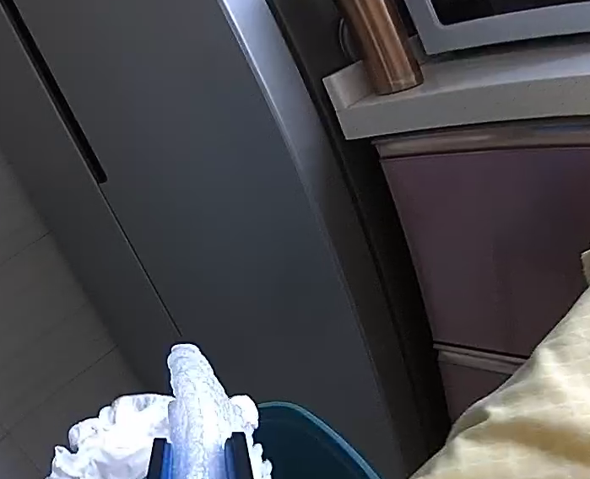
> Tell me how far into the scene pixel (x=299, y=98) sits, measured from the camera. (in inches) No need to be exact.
About 25 in.
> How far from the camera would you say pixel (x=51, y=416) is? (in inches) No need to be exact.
It's about 51 in away.
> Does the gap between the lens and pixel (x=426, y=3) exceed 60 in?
No
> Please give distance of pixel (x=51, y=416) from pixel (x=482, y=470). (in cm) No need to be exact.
roughly 140 cm
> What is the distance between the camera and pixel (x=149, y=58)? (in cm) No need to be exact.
Around 69 cm.
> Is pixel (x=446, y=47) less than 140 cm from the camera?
Yes
